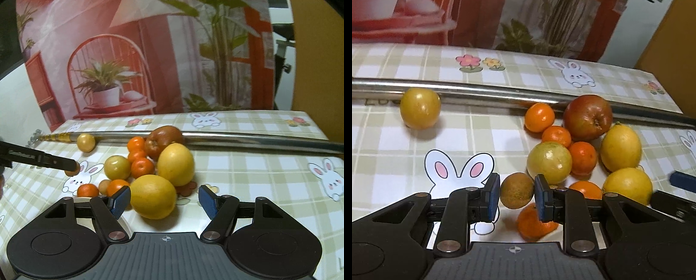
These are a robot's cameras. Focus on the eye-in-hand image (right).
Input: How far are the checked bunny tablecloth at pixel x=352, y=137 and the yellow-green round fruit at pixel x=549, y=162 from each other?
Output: 216 millimetres
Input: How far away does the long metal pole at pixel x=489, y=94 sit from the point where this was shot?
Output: 274 millimetres
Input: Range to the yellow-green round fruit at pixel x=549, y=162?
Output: 222 millimetres
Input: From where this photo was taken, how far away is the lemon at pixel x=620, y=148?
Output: 252 millimetres
